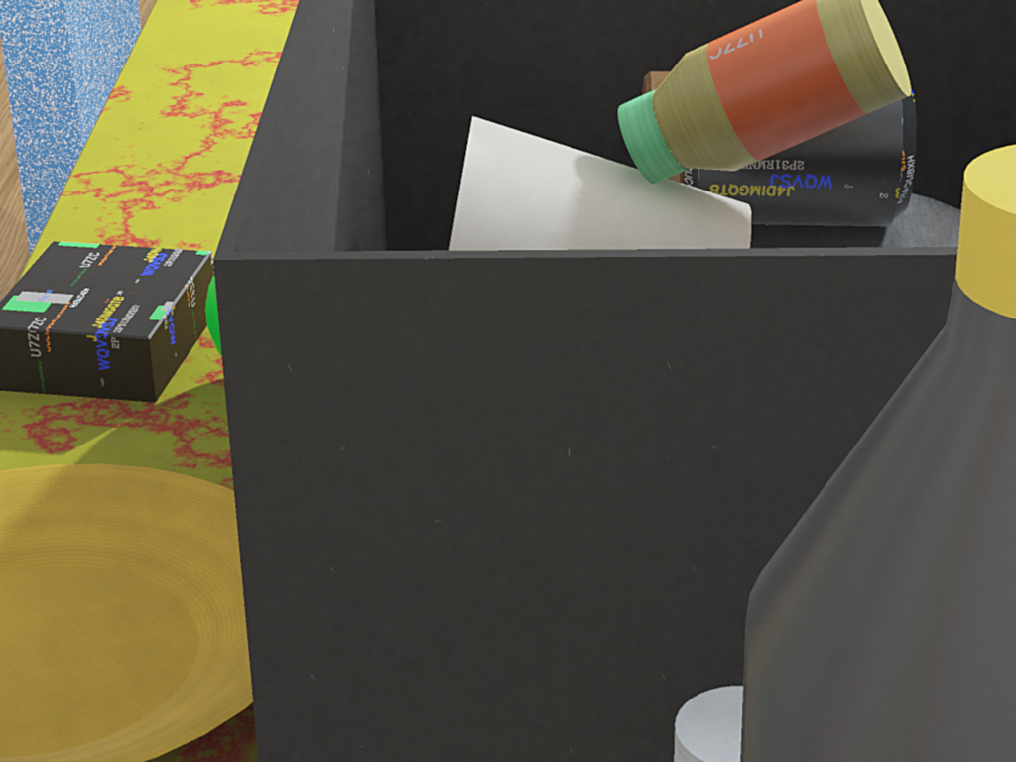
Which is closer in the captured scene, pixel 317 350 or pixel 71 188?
pixel 317 350

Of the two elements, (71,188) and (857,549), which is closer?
(857,549)

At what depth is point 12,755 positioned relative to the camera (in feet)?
2.299

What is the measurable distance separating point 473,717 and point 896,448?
26.4 centimetres

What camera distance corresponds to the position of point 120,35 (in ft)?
8.161

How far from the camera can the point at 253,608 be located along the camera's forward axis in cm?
56.1

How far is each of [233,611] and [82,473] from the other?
9.8 cm

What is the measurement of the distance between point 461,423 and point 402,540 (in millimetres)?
37

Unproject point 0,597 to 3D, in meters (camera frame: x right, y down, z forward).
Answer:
(-0.179, 0.077, 0.780)

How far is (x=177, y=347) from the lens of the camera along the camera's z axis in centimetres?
93.3

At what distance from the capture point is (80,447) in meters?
0.881

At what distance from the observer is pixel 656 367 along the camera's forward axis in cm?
52.6

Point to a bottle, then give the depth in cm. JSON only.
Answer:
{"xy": [767, 88], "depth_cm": 74.0}

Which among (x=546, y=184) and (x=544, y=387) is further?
(x=546, y=184)

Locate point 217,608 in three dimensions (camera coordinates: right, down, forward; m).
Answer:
(-0.101, 0.079, 0.765)

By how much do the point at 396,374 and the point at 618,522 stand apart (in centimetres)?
6.8

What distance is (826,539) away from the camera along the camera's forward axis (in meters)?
0.342

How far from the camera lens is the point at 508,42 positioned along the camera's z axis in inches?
35.57
